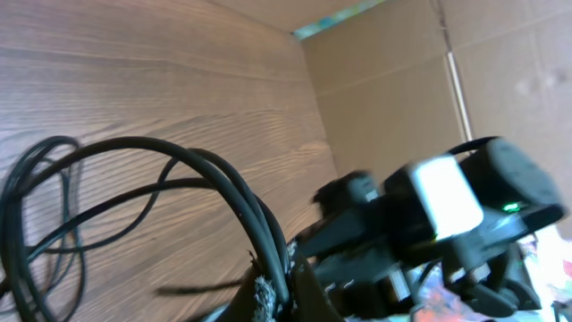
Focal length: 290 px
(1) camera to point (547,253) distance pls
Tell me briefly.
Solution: Point (547,253) sits about 867mm away.
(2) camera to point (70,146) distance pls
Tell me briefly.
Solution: Point (70,146) sits about 350mm away.
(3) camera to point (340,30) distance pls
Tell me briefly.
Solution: Point (340,30) sits about 995mm away.
